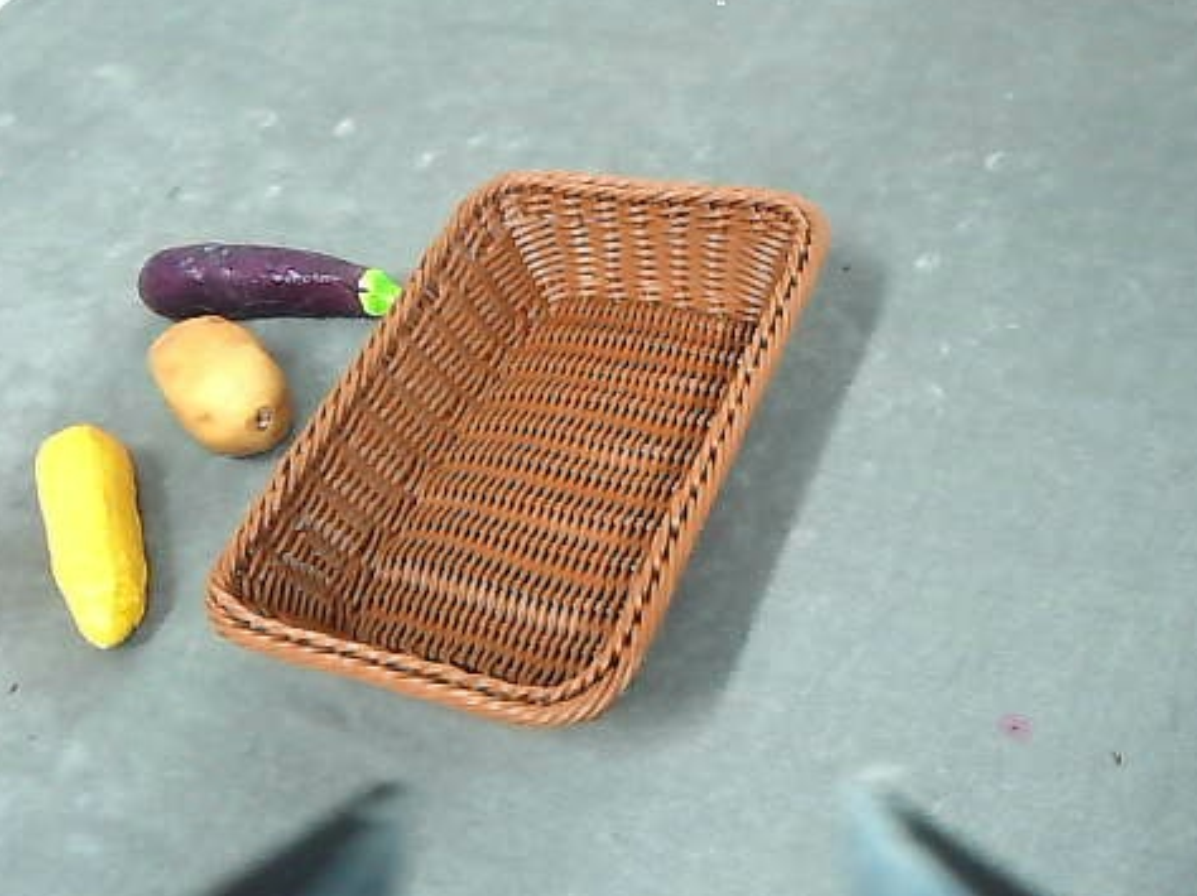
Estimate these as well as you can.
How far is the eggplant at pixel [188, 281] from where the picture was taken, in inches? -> 25.3 in
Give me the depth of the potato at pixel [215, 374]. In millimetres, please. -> 564 mm
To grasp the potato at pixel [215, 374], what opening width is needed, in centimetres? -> 5.3 cm
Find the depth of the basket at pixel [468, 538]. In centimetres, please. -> 53.0 cm
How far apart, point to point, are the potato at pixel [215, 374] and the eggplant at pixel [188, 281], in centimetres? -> 11.4 cm
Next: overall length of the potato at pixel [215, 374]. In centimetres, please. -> 8.3 cm
